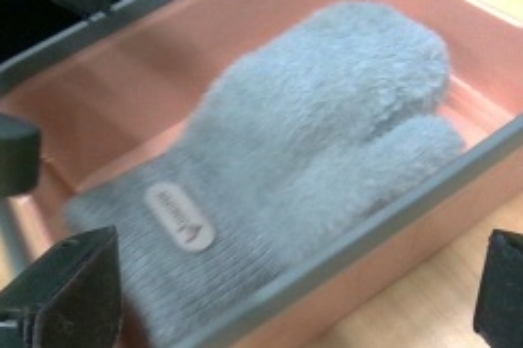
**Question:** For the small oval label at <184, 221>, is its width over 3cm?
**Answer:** no

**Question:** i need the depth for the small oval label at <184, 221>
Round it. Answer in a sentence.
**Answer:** As far as I can tell, the small oval label at <184, 221> is 19cm from the camera.

